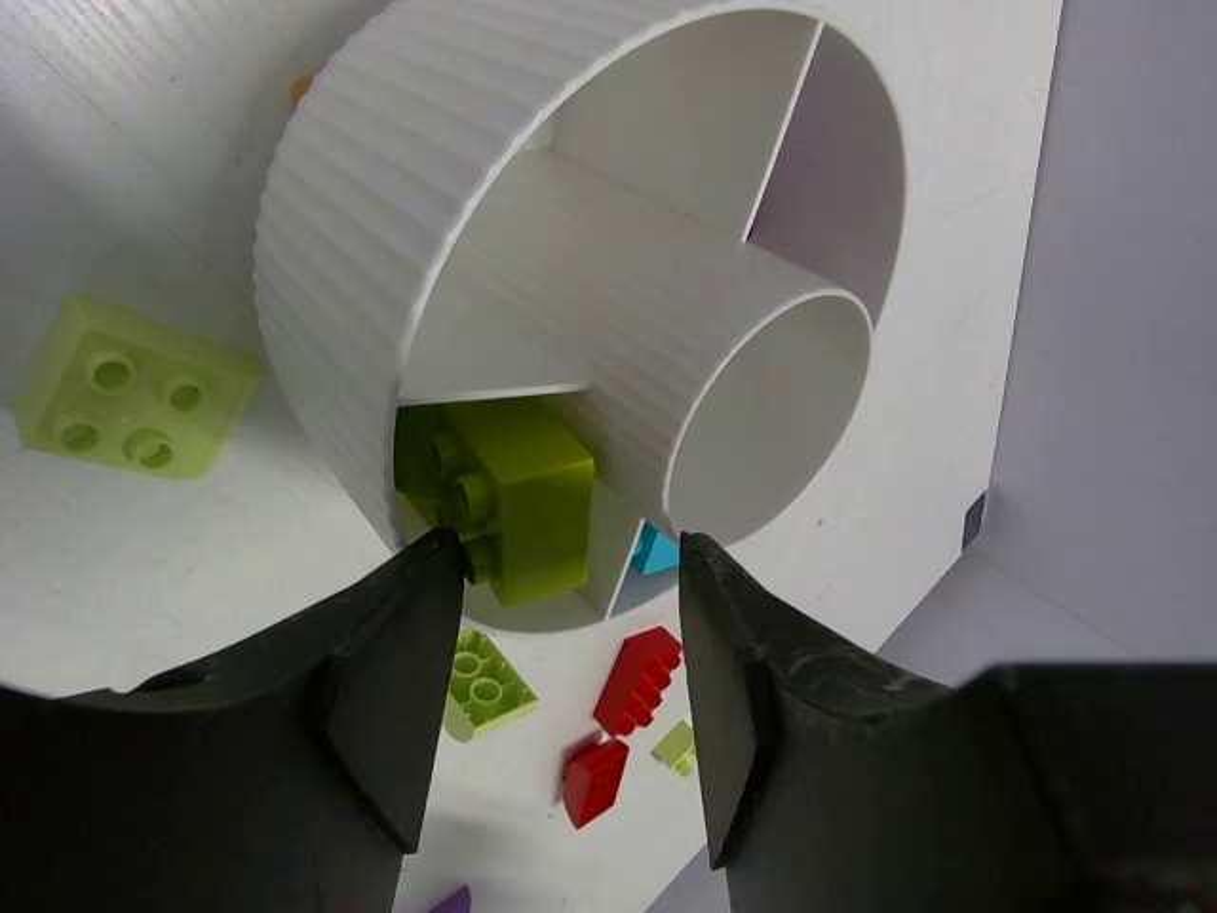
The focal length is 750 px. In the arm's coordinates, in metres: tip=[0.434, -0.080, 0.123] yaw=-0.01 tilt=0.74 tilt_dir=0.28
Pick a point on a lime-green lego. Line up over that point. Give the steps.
Lime-green lego: pixel (124, 390)
Spot straight below the gripper: (561, 542)
Error right in the image ≈ -0.054 m
Error up in the image ≈ 0.016 m
Image right, in the arm's axes = (cos(yaw), sin(yaw)) = (cos(-0.01), sin(-0.01)) = (1.000, -0.010)
Image up, in the arm's axes = (-sin(yaw), cos(yaw)) = (0.010, 1.000)
Move = error right * image right + error up * image up = -0.054 * (1.000, -0.010) + 0.016 * (0.010, 1.000) = (-0.054, 0.017) m
Goal = tip + move = (0.434, -0.080) + (-0.054, 0.017) = (0.380, -0.063) m
Distance to move = sqrt((-0.054)^2 + 0.017^2) = 0.057 m
Already lined up (within 0.02 m)? 0.057 >= 0.02, so no
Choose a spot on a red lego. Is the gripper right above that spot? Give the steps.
Red lego: pixel (649, 657)
Spot straight below the gripper: (561, 542)
Error right in the image ≈ 0.124 m
Error up in the image ≈ -0.243 m
Image right, in the arm's axes = (cos(yaw), sin(yaw)) = (cos(-0.01), sin(-0.01)) = (1.000, -0.010)
Image up, in the arm's axes = (-sin(yaw), cos(yaw)) = (0.010, 1.000)
Move = error right * image right + error up * image up = 0.124 * (1.000, -0.010) + (-0.243) * (0.010, 1.000) = (0.122, -0.244) m
Goal = tip + move = (0.434, -0.080) + (0.122, -0.244) = (0.556, -0.324) m
Distance to move = sqrt(0.122^2 + (-0.244)^2) = 0.273 m
Lined up (within 0.02 m)? 0.273 >= 0.02, so no
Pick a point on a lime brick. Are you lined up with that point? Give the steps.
Lime brick: pixel (487, 693)
Spot straight below the gripper: (561, 542)
Error right in the image ≈ 0.018 m (measured in the arm's xy plane; from this camera angle, the point appears left of the landing spot)
Error up in the image ≈ -0.162 m
Image right, in the arm's axes = (cos(yaw), sin(yaw)) = (cos(-0.01), sin(-0.01)) = (1.000, -0.010)
Image up, in the arm's axes = (-sin(yaw), cos(yaw)) = (0.010, 1.000)
Move = error right * image right + error up * image up = 0.018 * (1.000, -0.010) + (-0.162) * (0.010, 1.000) = (0.016, -0.162) m
Goal = tip + move = (0.434, -0.080) + (0.016, -0.162) = (0.450, -0.242) m
Distance to move = sqrt(0.016^2 + (-0.162)^2) = 0.163 m
Lined up (within 0.02 m)? 0.163 >= 0.02, so no
